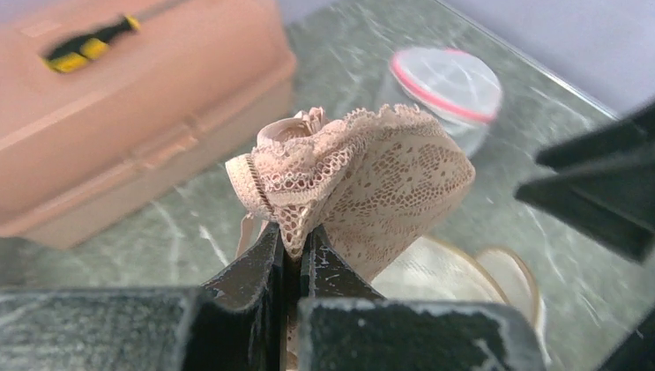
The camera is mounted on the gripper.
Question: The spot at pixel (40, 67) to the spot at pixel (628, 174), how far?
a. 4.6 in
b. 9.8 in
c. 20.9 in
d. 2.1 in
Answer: c

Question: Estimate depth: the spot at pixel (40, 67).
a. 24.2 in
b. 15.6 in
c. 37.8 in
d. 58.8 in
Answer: b

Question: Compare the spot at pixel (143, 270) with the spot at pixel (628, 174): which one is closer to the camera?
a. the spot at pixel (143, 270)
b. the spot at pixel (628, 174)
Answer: b

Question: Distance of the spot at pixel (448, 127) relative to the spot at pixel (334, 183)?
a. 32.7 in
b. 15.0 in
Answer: b

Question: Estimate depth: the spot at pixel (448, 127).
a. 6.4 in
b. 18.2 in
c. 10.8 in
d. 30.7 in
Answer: b

